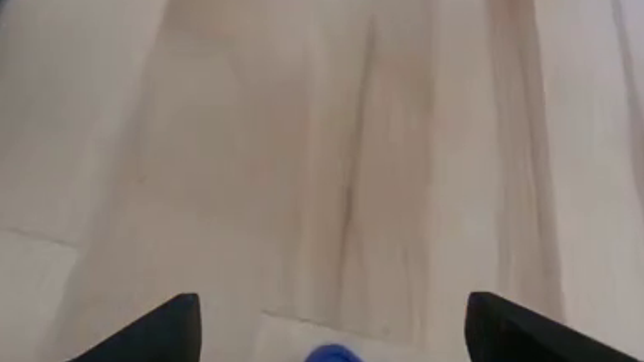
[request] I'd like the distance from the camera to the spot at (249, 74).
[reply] Around 168mm.
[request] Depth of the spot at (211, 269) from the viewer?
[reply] That's 134mm.
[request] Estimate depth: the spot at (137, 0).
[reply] It's roughly 168mm from the lens.
